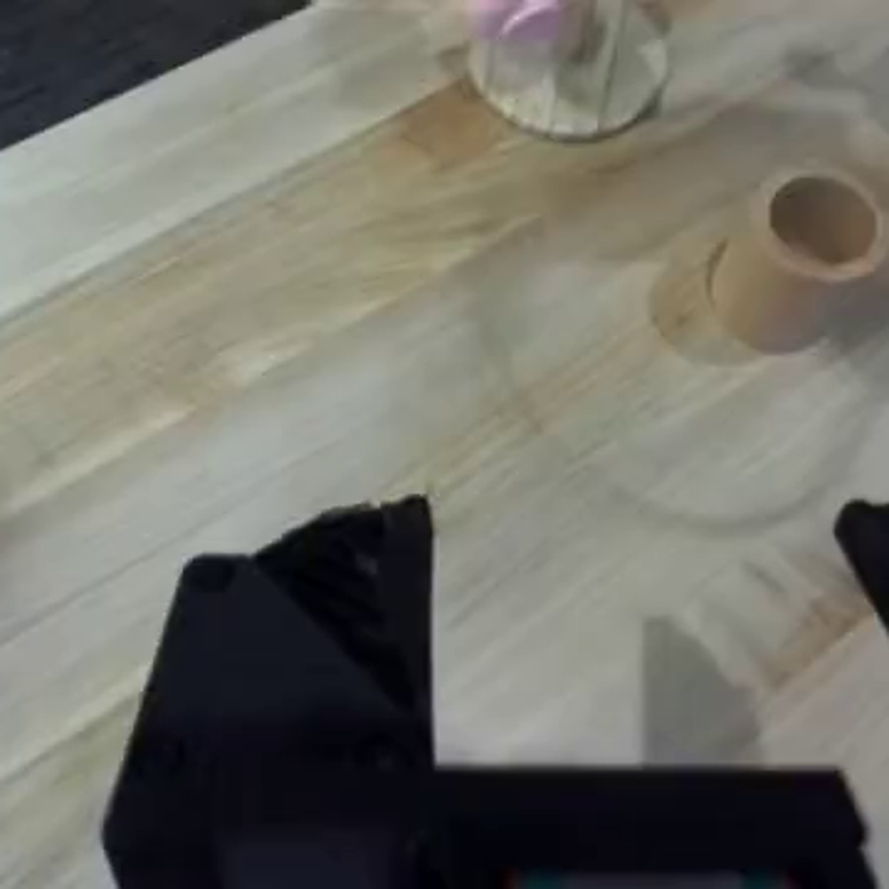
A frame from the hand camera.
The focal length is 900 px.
distance from camera to the tan container seen at [811, 245]? Measure in centimetres. Just the number.
39.2
Hey, how wide's the tan container seen at [811, 245]? Measure in centimetres. Just the number.
5.5
